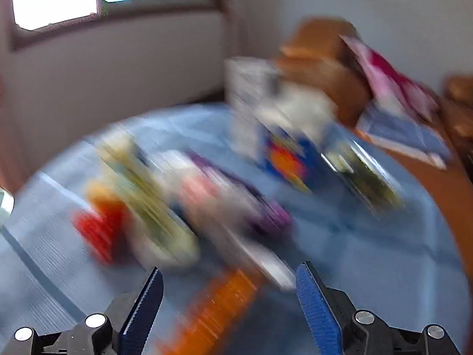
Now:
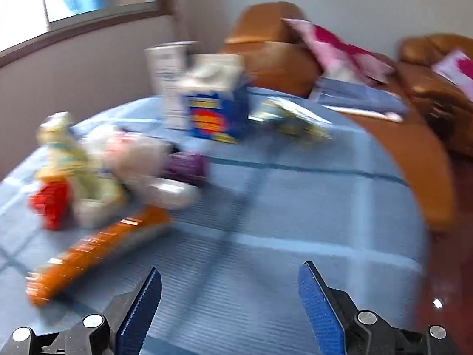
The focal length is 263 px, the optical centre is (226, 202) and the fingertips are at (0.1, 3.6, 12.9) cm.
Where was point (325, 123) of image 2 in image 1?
[396, 186]
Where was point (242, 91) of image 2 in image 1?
[326, 138]
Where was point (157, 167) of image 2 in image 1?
[240, 220]
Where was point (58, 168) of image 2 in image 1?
[117, 191]
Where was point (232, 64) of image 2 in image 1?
[322, 108]
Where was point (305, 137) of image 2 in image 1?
[379, 202]
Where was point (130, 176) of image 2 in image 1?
[208, 225]
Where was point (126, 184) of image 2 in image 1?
[201, 231]
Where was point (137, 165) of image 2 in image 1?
[220, 215]
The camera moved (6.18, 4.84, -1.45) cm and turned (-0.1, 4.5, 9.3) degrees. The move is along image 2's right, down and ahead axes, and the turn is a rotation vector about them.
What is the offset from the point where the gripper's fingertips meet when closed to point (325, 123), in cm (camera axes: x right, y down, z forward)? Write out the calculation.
In image 1: (396, 186)
Lens distortion: too large to triangulate
Estimated depth ≈ 29.7 cm
Right of the camera ≈ 12.1 cm
Down from the camera ≈ -9.8 cm
From the fingertips = (right, down, depth) − fingertips = (12.1, -9.8, 29.7) − (0.1, 3.6, 12.9) = (12.0, -13.4, 16.8) cm
Between the fingers? no
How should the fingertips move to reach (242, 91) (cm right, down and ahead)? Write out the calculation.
In image 1: (326, 138)
Lens distortion: too large to triangulate
Estimated depth ≈ 31.8 cm
Right of the camera ≈ 2.0 cm
Down from the camera ≈ -14.3 cm
From the fingertips = (right, down, depth) − fingertips = (2.0, -14.3, 31.8) − (0.1, 3.6, 12.9) = (1.9, -17.9, 18.9) cm
Between the fingers? no
